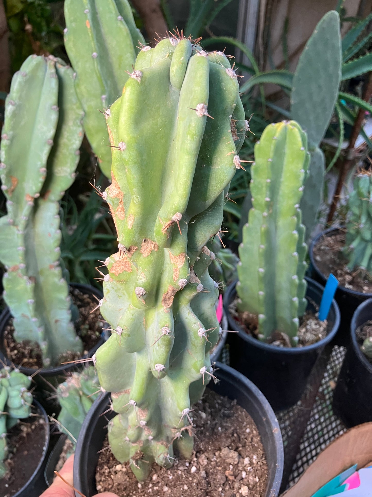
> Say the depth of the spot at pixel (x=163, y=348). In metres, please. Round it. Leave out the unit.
0.33
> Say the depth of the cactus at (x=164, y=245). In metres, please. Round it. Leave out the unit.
0.30
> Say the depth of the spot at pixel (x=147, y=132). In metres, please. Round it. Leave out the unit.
0.29
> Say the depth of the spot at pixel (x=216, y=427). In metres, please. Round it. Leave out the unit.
0.45
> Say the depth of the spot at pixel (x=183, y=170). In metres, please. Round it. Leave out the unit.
0.28
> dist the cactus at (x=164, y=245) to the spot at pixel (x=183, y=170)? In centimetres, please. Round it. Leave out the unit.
5
